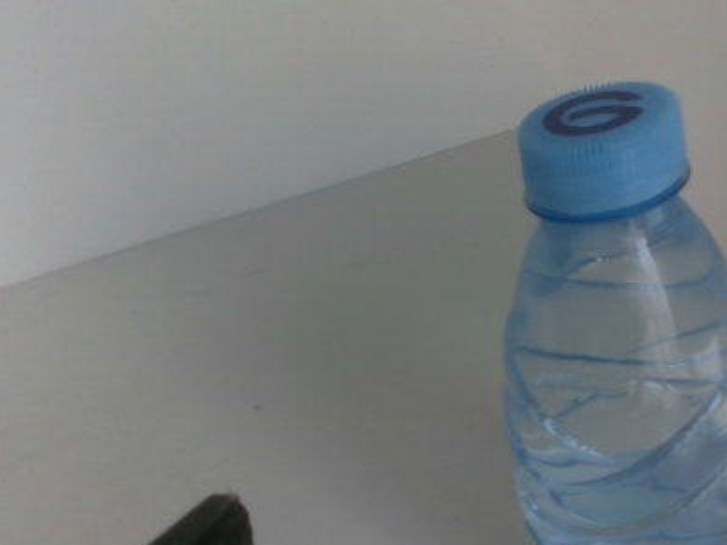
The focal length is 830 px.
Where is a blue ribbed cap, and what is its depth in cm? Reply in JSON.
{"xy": [603, 144], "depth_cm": 15.0}
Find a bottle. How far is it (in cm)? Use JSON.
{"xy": [639, 391], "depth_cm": 17.0}
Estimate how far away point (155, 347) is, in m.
0.444
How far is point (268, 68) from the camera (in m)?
0.524
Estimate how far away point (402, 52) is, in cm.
53.8
